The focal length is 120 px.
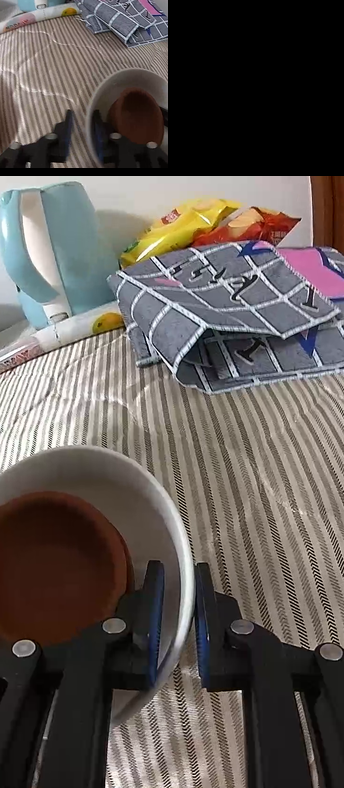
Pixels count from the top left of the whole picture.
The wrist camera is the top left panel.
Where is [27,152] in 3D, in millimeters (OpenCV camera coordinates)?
(-36, 45, 63)

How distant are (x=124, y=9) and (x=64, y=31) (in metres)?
0.16

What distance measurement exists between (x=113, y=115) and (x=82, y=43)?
16.5 cm

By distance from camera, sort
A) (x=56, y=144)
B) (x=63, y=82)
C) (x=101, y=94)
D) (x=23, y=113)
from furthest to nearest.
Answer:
(x=63, y=82)
(x=23, y=113)
(x=101, y=94)
(x=56, y=144)

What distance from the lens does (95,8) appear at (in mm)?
206

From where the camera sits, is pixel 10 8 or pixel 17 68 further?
pixel 10 8

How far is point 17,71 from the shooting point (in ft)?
0.58

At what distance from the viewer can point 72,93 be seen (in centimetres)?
16.9

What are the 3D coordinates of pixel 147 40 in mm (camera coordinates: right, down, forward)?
(156, -105, 251)

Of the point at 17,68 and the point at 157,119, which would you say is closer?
the point at 157,119

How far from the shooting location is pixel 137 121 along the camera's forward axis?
11.6cm

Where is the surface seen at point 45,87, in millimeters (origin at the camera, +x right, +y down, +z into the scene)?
(-56, 6, 168)

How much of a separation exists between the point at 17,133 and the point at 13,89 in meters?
0.07

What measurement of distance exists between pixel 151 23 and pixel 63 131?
1.046 ft

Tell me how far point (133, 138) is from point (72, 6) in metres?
0.30

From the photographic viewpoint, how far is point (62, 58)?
0.649 ft

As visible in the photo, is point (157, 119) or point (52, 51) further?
point (52, 51)

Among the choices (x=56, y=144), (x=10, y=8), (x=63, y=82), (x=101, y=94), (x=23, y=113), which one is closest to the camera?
(x=56, y=144)

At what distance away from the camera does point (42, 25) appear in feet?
0.81

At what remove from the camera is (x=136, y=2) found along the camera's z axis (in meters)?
0.25

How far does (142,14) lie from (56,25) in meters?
0.23

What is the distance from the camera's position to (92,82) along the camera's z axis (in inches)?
7.11

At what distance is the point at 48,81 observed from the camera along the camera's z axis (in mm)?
174
